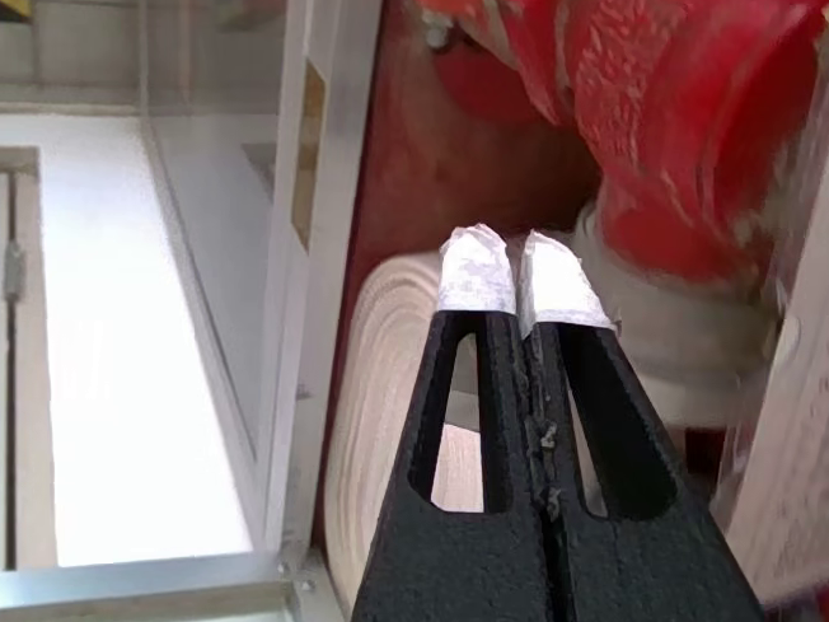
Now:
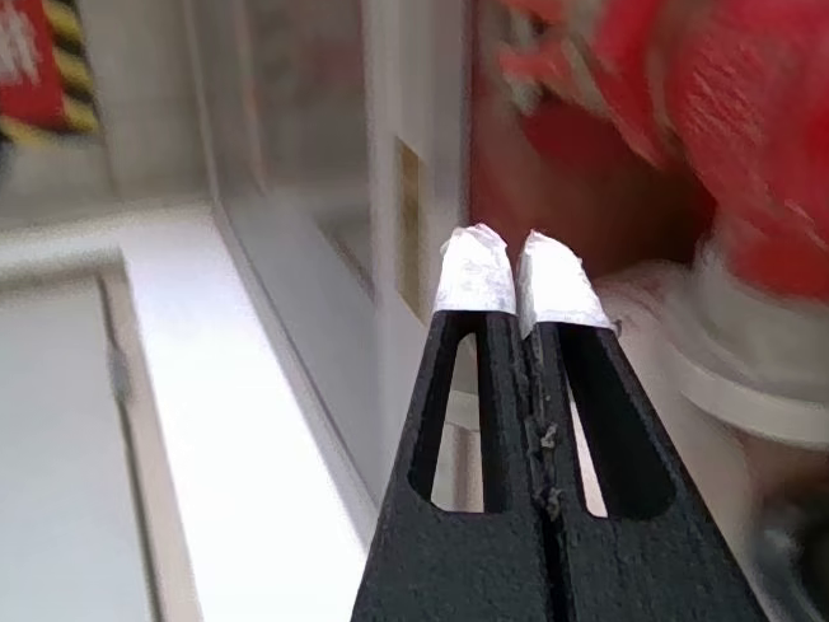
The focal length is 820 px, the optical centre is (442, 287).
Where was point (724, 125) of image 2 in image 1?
[610, 84]
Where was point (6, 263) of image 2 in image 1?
out of view
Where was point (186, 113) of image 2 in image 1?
[126, 17]
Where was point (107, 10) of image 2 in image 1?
out of view
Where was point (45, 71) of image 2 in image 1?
out of view
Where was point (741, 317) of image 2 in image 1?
[605, 285]
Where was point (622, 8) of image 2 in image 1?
out of view
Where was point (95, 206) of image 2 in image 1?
[17, 98]
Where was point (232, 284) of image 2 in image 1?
[147, 199]
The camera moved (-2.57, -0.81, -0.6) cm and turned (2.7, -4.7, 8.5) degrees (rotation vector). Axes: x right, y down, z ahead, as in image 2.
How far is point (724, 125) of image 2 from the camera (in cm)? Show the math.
Same point in image 1: (610, 84)
Lens distortion: small
With the camera's turn undone = (610, 84) rotated by (-2.7, 4.7, -8.5) degrees = (649, 93)
Shift in x = 649 − 724 = -75 px
Pixels from centre = 649 − 442 = 207 px
Depth = (focal length × move right − pixels from centre × move ahead) / shift = (820 × (-2.57) − 207 × (-0.6)) / (-75) = (-2107.4 − (-124.2)) / (-75) = -1983.2 / (-75) = 26.4 cm
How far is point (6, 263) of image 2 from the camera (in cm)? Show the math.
Same point in image 1: out of view, so can't triangulate
Depth by eye ≈ 134.7 cm
